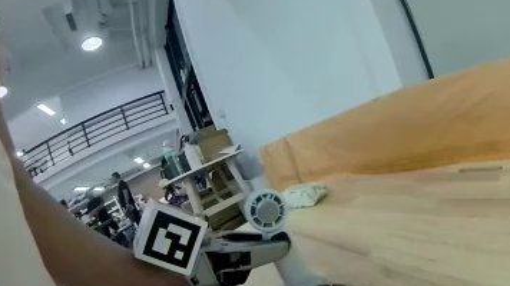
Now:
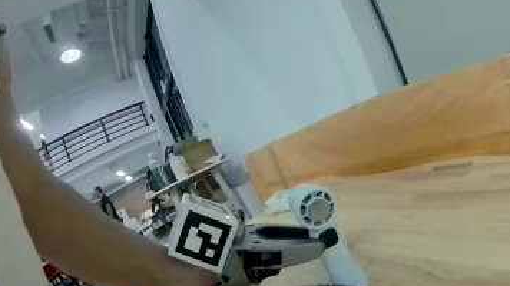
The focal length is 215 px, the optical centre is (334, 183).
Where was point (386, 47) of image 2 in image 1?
[411, 39]
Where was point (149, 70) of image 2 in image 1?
[170, 60]
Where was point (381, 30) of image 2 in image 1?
[407, 21]
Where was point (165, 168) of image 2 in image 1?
[180, 156]
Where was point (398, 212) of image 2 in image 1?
[421, 217]
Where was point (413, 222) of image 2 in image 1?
[437, 230]
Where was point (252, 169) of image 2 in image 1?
[267, 161]
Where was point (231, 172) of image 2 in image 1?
[246, 163]
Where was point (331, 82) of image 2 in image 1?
[352, 73]
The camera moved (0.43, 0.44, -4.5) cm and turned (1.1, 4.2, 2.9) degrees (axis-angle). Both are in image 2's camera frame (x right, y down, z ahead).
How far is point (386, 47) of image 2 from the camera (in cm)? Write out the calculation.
Same point in image 1: (411, 39)
Lens distortion: too large to triangulate
Depth ≈ 82.9 cm
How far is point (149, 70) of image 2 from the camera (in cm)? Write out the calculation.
Same point in image 1: (170, 60)
Lens distortion: too large to triangulate
Depth ≈ 400.9 cm
